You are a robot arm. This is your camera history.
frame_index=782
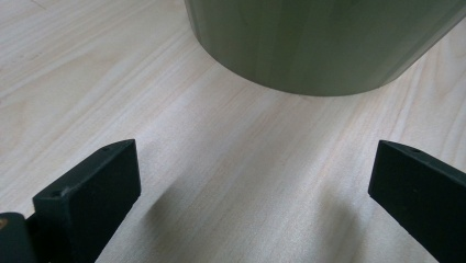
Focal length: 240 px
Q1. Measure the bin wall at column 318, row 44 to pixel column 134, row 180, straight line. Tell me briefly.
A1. approx 91 mm

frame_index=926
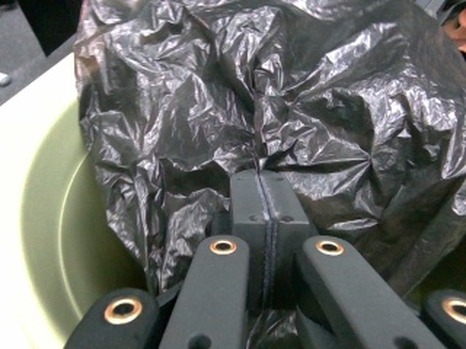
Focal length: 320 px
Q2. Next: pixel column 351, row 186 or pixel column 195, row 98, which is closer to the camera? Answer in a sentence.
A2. It's pixel column 351, row 186.

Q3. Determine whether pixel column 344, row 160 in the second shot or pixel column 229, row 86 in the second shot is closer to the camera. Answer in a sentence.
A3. Pixel column 344, row 160 in the second shot is in front.

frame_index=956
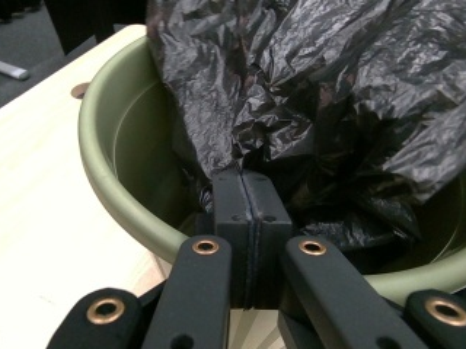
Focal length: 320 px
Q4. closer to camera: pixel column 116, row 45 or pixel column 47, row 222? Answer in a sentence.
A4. Pixel column 47, row 222 is closer.

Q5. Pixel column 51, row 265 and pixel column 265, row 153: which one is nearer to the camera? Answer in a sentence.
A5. Pixel column 265, row 153 is closer.

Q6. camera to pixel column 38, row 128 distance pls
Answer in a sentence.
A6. That's 428 mm.

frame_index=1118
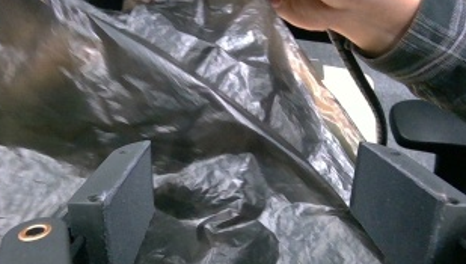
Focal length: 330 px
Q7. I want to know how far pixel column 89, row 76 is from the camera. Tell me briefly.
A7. About 140 mm from the camera.

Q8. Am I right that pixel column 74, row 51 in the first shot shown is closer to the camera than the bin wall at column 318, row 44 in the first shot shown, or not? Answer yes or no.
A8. No

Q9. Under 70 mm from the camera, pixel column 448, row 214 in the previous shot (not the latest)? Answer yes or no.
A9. No

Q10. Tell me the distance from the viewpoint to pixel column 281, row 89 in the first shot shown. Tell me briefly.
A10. 136 mm from the camera.

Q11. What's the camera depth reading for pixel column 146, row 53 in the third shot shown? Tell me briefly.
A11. Maybe 202 mm.

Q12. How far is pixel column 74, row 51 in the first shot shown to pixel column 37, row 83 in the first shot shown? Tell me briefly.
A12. 30 mm

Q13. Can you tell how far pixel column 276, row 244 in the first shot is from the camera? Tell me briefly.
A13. Somewhere near 98 mm.

